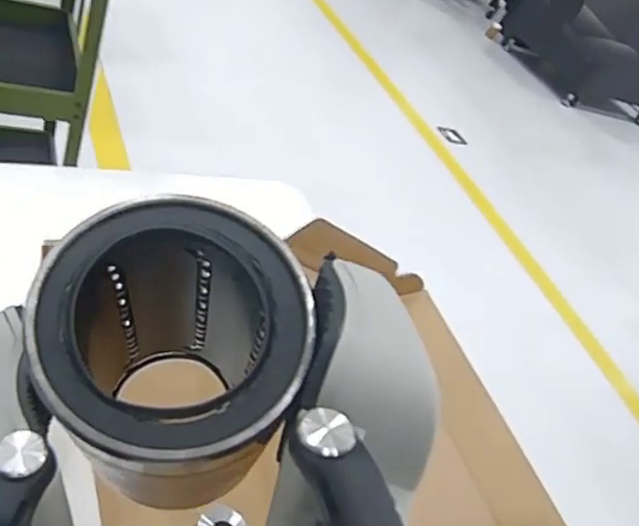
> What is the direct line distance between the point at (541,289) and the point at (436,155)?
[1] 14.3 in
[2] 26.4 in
[2] 26.4 in
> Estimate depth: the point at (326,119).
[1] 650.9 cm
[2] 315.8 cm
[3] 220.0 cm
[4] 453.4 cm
[3] 220.0 cm
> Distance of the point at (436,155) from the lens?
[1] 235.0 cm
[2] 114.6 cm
[1] 235.0 cm
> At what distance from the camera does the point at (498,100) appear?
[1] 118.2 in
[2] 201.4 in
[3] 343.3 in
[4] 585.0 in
[1] 118.2 in
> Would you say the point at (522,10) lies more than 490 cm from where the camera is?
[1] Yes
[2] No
[2] No
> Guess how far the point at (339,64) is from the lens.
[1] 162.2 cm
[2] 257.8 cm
[2] 257.8 cm
